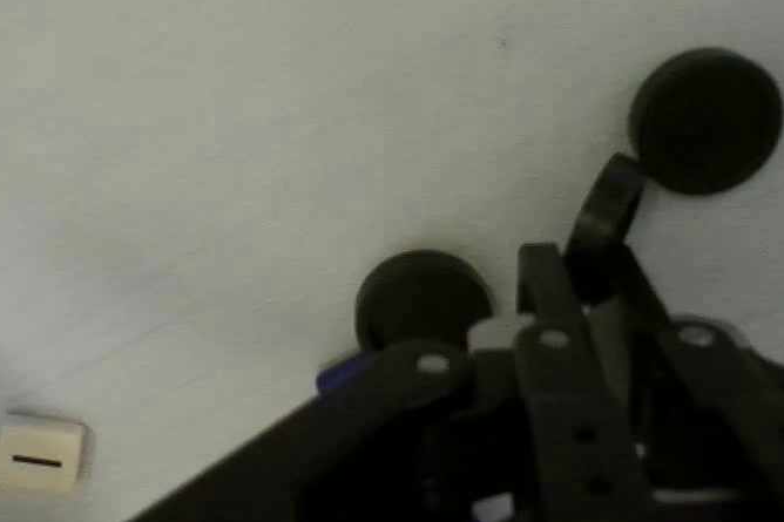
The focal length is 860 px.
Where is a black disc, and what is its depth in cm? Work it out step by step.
Position in the image: (705, 110)
Endpoints: (671, 189), (738, 55)
Span in the image = sqrt((738 - 671)**2 + (189 - 55)**2) = 150 px
Physical span ~ 3.0 cm
Depth = focal length * physical span / span in the image = 860 * 3.0 / 150 = 17.2 cm
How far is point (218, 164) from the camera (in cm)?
17.5
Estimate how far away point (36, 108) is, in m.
0.17
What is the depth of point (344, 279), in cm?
19.1
